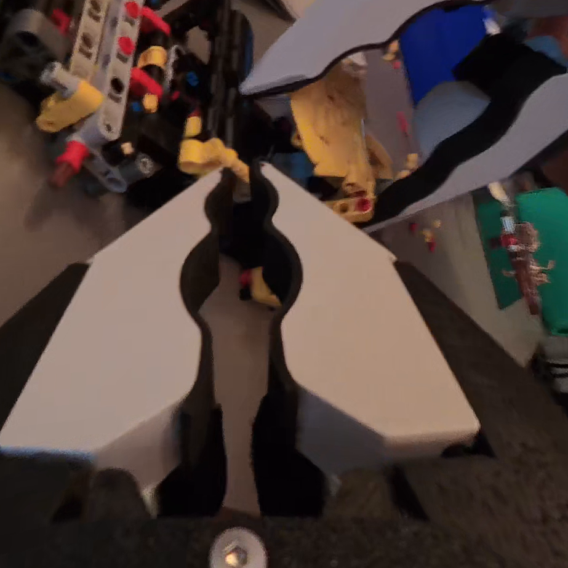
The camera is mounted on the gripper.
Question: Of the chassis at 41,20 and point 513,205, which sits deeper in the scene?
Answer: point 513,205

Question: Check whether the distance from the camera to point 189,79 is below 8 centimeters. Reply YES or NO.
Answer: NO

Question: Which is closer to the camera if you compare point 359,223 and point 490,285?
Answer: point 359,223

Question: What's the distance from my viewpoint to point 209,123? Round it.
Answer: 16 centimeters

Question: Which is the closer of the two, point 530,53 or point 4,472?
Answer: point 4,472

Question: If you stretched a string from point 530,53 straight to point 513,205, how long would it be? Round it.
Answer: 139 centimeters

Question: Straight-line distance, point 189,79 to the chassis at 41,20? Round it.
Answer: 5 centimeters

